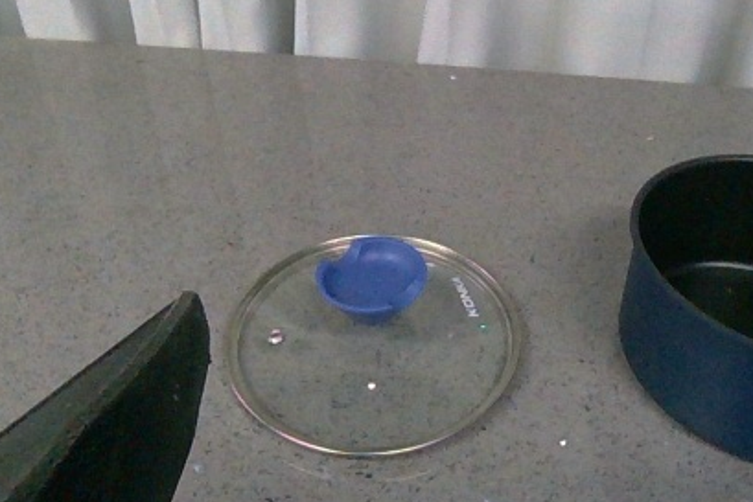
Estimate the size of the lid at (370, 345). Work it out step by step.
Physical size ≈ 16.5 cm
Opposite edges: (229, 345), (520, 345)
Apparent size = 520 − 229 = 291 px
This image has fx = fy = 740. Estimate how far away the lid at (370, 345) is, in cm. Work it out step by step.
Distance from the camera = focal length × physical size / apparent size = 740 × 16.5 / 291 = 42.0 cm
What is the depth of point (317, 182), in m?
0.57
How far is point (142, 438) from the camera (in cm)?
8.2
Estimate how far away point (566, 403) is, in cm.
38.9
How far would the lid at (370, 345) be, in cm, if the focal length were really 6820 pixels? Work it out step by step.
Distance from the camera = focal length × physical size / apparent size = 6820 × 16.5 / 291 = 386.7 cm
